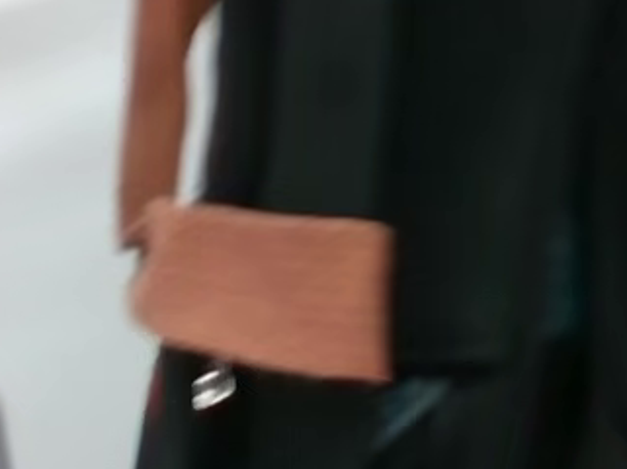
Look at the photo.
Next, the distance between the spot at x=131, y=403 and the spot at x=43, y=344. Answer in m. 0.066
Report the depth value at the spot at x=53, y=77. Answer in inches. 29.4
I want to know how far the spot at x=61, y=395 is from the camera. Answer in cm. 51.8
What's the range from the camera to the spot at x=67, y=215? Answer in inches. 24.6
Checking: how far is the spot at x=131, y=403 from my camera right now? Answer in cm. 50.4
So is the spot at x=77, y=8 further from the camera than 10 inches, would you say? yep
